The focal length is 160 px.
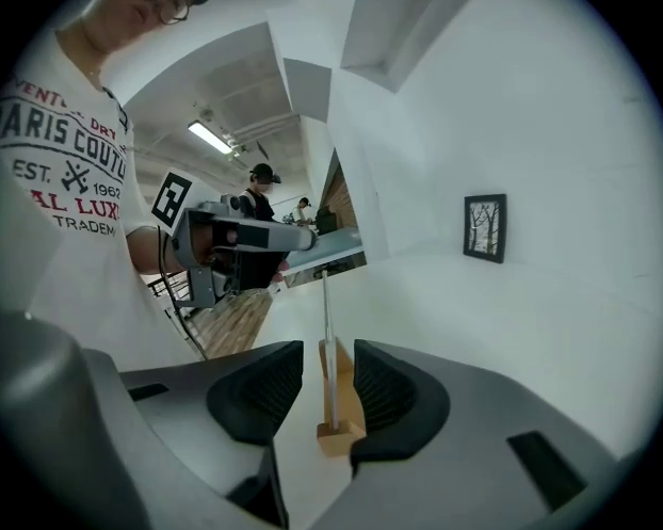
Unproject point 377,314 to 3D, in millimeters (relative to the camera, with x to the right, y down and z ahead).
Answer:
(84, 89, 280)

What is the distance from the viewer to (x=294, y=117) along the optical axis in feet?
7.01

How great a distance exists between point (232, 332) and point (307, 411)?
7.650ft

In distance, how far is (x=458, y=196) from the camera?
358mm

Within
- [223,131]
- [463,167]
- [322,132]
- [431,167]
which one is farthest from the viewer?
[223,131]

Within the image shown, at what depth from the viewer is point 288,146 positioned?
122.80 inches

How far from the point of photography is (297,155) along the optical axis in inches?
142.31

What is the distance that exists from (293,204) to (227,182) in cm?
191.2

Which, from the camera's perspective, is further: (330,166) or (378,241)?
(330,166)

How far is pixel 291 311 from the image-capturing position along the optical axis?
38.1 centimetres

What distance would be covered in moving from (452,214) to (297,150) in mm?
4168

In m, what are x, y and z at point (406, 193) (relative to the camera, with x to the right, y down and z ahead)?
(0.246, -0.233, 0.475)

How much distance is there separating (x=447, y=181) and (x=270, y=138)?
357.0cm

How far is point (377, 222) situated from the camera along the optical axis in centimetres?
55.3

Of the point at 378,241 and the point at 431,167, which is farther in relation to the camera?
the point at 378,241

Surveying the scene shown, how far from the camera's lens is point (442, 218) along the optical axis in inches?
17.79

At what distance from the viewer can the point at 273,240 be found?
15.7 cm

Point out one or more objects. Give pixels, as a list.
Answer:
- card (327, 311)
- holder (341, 434)
